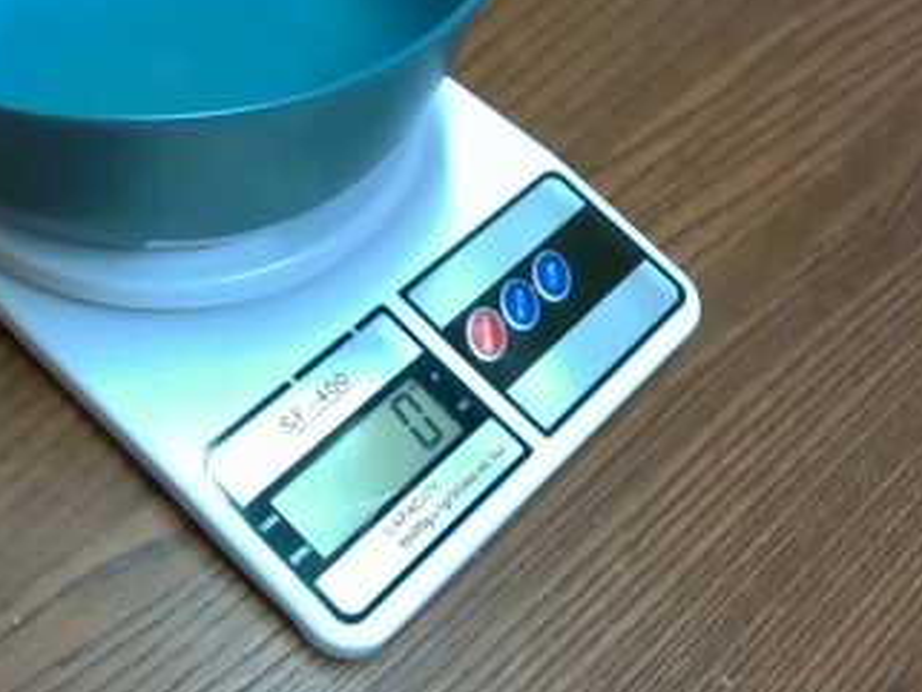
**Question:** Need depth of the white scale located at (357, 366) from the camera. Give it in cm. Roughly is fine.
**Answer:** 24 centimetres

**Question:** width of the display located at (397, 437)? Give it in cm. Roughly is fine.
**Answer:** 2 centimetres

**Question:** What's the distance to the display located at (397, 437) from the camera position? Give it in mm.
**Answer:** 235 millimetres

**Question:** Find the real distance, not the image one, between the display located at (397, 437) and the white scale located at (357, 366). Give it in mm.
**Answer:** 22 millimetres

